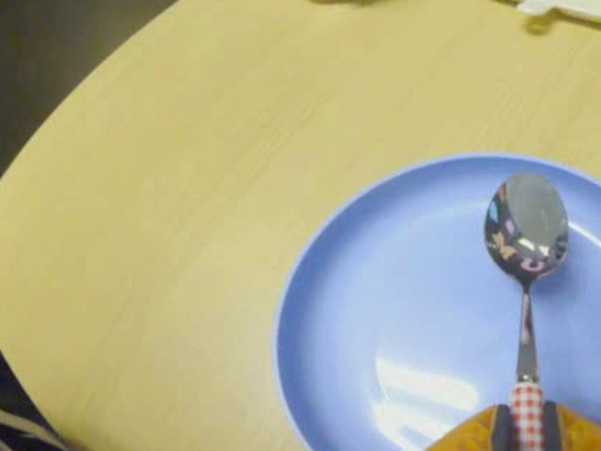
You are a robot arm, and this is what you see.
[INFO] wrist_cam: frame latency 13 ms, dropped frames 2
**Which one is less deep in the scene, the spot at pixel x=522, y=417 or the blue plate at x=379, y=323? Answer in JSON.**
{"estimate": "spot at pixel x=522, y=417"}

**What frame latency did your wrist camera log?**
The logged frame latency was 13 ms.

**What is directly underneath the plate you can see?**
The plate is on a light wooden table.

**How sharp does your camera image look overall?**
Slightly soft and grainy

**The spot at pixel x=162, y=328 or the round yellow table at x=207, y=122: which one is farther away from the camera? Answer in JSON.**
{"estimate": "round yellow table at x=207, y=122"}

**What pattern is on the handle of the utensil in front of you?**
Red and white checks

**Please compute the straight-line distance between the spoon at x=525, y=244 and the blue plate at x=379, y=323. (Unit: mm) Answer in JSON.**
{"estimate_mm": 98}

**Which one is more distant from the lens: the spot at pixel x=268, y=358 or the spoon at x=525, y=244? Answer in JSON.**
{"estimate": "spot at pixel x=268, y=358"}

